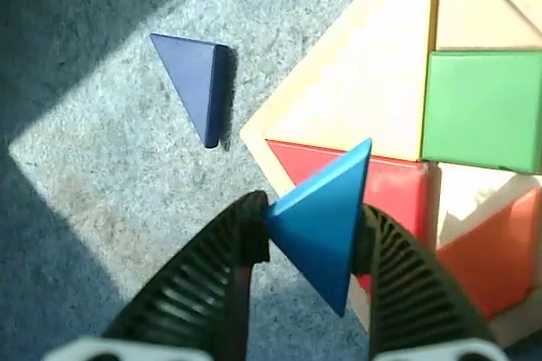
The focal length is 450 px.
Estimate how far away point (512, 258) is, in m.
0.14
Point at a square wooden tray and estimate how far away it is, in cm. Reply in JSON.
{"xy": [359, 78], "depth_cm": 16.2}
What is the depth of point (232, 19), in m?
0.20
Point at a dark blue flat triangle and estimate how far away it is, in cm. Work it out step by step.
Location: (193, 82)
Endpoints: (177, 93), (231, 66)
Apparent span = sqrt((231 - 177)^2 + (93 - 66)^2) = 60 px
Actual span: about 2.9 cm
Distance from the camera = focal length * actual span / apparent span = 450 * 2.9 / 60 = 21.8 cm
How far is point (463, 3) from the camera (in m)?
0.14
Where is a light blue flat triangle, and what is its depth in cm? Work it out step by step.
Location: (324, 208)
Endpoints: (267, 212), (355, 227)
Apparent span = sqrt((355 - 267)^2 + (227 - 212)^2) = 89 px
Actual span: about 2.3 cm
Distance from the camera = focal length * actual span / apparent span = 450 * 2.3 / 89 = 11.6 cm
